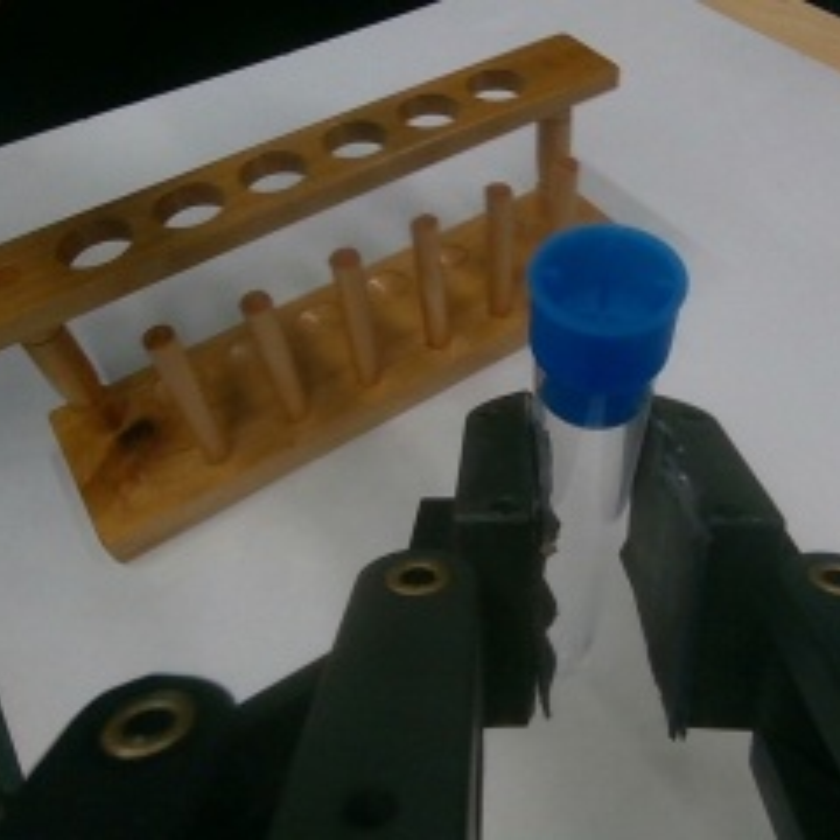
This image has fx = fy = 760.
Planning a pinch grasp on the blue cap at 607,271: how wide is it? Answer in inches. Just about 0.4 in.
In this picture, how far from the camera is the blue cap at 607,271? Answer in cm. It's about 6.3 cm away.
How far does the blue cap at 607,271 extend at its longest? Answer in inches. around 0.7 in
